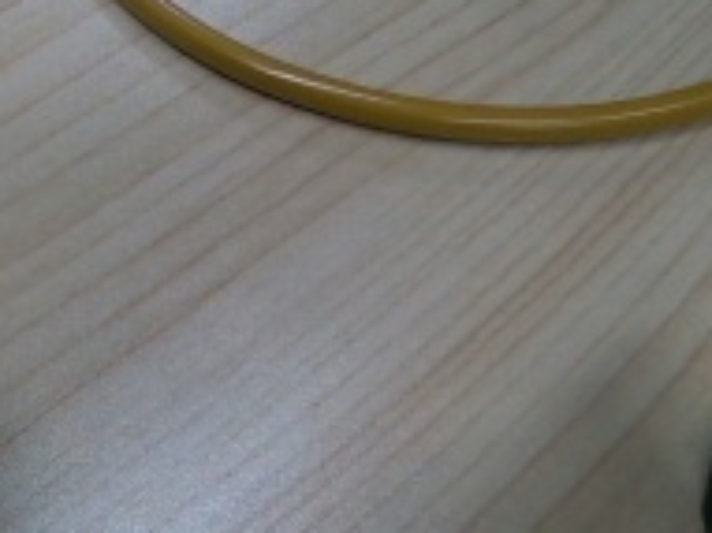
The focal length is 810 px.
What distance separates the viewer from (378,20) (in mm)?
135

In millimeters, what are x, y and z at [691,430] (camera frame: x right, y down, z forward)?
(41, 20, 105)

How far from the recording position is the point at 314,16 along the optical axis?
13.4 cm

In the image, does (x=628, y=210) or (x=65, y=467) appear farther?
(x=628, y=210)

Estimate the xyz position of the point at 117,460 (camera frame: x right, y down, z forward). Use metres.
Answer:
(-0.029, 0.023, 0.093)

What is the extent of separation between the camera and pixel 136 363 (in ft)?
0.328

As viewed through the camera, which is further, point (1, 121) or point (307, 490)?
point (1, 121)

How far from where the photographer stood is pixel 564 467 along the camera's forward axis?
0.101 meters

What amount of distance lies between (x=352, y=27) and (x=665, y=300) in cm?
6.2

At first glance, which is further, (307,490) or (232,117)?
(232,117)

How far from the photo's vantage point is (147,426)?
96 millimetres

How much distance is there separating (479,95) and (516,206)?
0.067 ft

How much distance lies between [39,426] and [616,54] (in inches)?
4.07

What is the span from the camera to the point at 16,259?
0.344 feet

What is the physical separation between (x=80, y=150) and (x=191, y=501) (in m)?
0.055

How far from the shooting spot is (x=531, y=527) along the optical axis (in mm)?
97

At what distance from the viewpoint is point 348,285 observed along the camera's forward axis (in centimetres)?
11.0

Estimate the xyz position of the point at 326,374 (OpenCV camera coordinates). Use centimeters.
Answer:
(-0.4, 1.4, 10.3)

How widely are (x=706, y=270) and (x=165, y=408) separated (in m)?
0.075

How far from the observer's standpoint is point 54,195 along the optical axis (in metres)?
0.111

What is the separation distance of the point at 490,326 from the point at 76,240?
0.186ft
